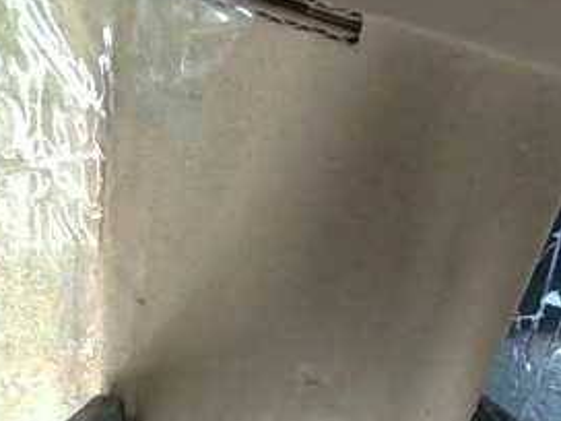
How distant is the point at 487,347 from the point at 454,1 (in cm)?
4.9

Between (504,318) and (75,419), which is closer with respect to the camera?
(504,318)

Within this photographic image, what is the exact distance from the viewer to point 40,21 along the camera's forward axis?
119 mm

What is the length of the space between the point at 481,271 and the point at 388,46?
31 mm

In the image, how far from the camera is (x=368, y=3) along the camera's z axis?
106 mm

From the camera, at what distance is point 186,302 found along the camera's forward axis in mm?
129

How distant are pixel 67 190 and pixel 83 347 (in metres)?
0.029

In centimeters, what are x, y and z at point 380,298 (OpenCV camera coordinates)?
(1.4, 1.3, 11.4)

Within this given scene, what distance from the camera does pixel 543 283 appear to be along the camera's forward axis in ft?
0.511

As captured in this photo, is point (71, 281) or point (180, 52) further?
point (71, 281)

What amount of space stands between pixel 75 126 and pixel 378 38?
49mm

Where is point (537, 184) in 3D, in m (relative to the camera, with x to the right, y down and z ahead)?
(0.032, -0.003, 0.101)

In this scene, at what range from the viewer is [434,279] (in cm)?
10.9

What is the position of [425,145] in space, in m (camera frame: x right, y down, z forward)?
(0.018, -0.008, 0.104)

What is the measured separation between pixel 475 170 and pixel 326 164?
20 mm

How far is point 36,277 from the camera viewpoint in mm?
139

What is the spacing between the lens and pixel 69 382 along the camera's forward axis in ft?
0.476

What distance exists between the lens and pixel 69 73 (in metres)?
0.121

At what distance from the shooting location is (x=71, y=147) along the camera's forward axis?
126 millimetres
